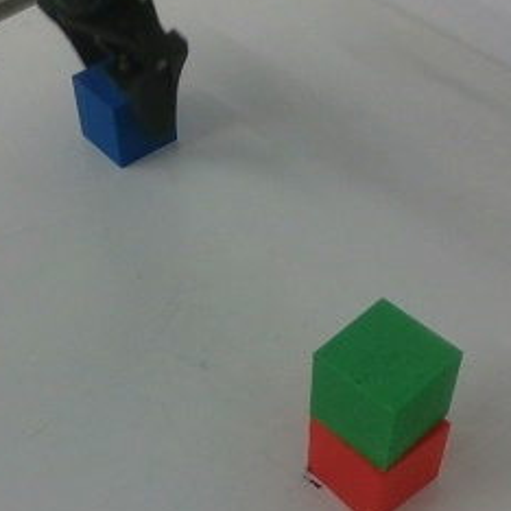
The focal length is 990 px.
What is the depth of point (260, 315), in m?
0.609
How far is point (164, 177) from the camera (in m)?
0.687
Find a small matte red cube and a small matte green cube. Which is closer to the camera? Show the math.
Small matte red cube: pixel (372, 490), depth ≈ 49.3 cm
Small matte green cube: pixel (385, 367), depth ≈ 44.6 cm
Compare the depths: 44.6 < 49.3
Closer to the camera: small matte green cube
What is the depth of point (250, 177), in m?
0.683
